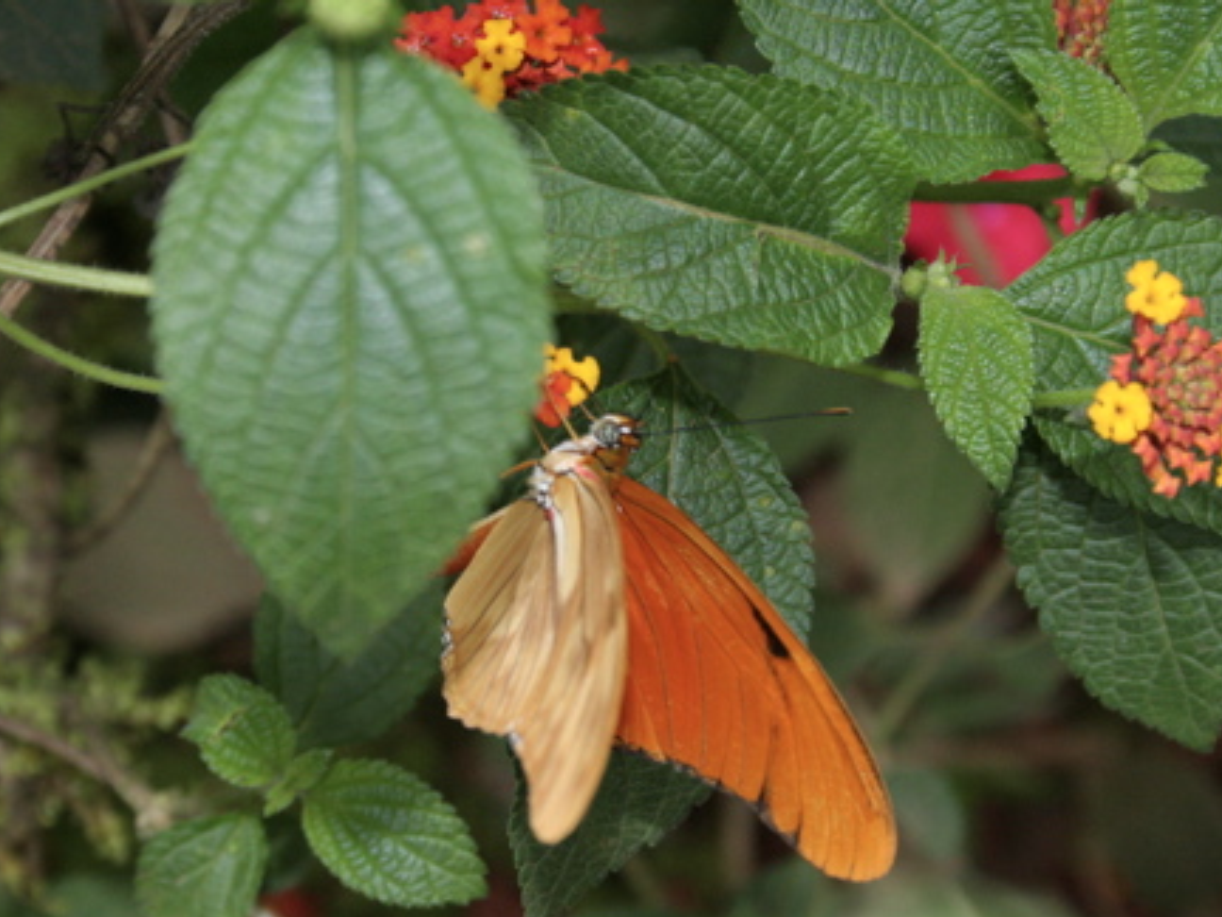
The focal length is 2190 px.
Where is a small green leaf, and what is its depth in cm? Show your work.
Position in the image: (349, 318)
Opposite edges: (349, 52), (349, 652)
Apparent size = 652 - 52 = 600 px
True size ≈ 5.9 cm
Distance from the camera = focal length × true size / apparent size = 2190 × 5.9 / 600 = 21.5 cm
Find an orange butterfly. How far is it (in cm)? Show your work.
Position in the image: (652, 663)
Opposite edges: (476, 527), (895, 850)
Apparent size = √((895 - 476)² + (850 - 527)²) = 529 px
True size ≈ 6.3 cm
Distance from the camera = focal length × true size / apparent size = 2190 × 6.3 / 529 = 26.1 cm
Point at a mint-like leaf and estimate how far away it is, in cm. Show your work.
Position in the image: (391, 836)
Opposite edges: (312, 788), (482, 892)
Apparent size = √((482 - 312)² + (892 - 788)²) = 199 px
True size ≈ 2.6 cm
Distance from the camera = focal length × true size / apparent size = 2190 × 2.6 / 199 = 28.6 cm
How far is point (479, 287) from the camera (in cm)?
21.9
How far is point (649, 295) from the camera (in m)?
0.256
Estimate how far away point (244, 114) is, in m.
0.221
